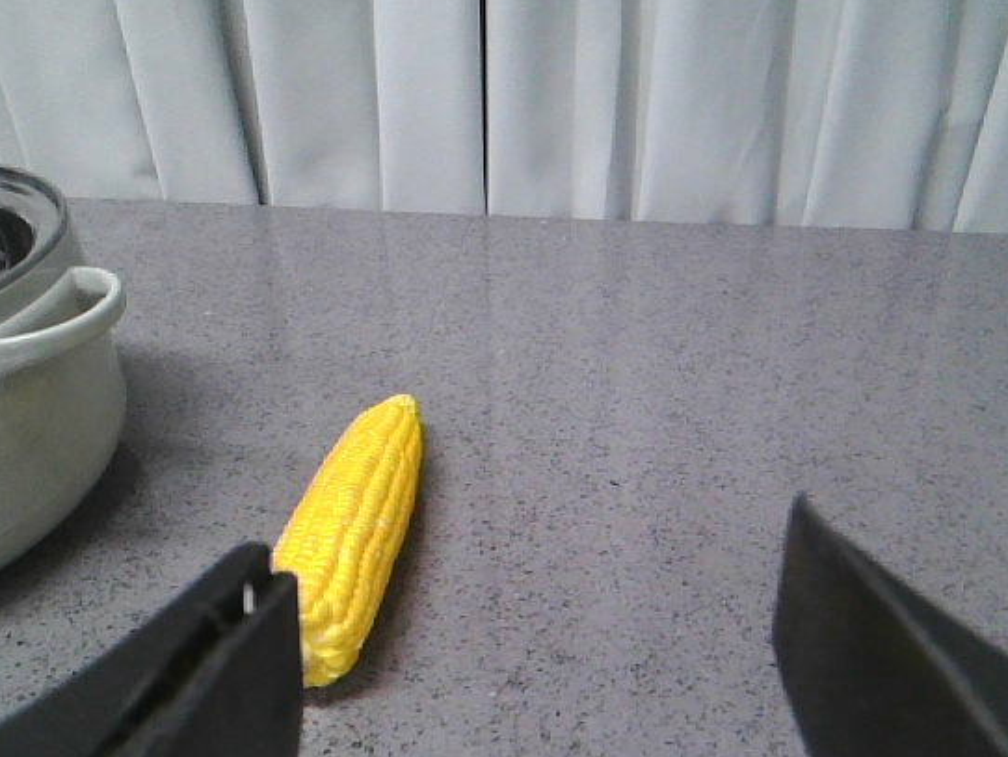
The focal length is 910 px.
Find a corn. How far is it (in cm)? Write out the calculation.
Location: (341, 540)
Endpoints: (292, 517), (396, 554)
Size in pixels = √((396 − 292)² + (554 − 517)²) = 110 px
Actual size ≈ 4.6 cm
Distance = focal length × actual size / size in pixels = 910 × 4.6 / 110 = 38.1 cm
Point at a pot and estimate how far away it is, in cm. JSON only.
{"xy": [23, 367], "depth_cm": 35.0}
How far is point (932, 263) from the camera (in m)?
0.707
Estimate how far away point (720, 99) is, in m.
0.716
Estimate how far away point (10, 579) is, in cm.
40.8
